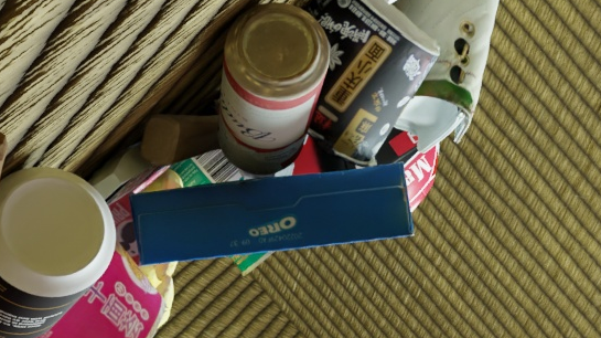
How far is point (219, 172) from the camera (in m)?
1.013
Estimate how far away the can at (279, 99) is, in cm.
70.3
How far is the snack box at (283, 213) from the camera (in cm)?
81.3
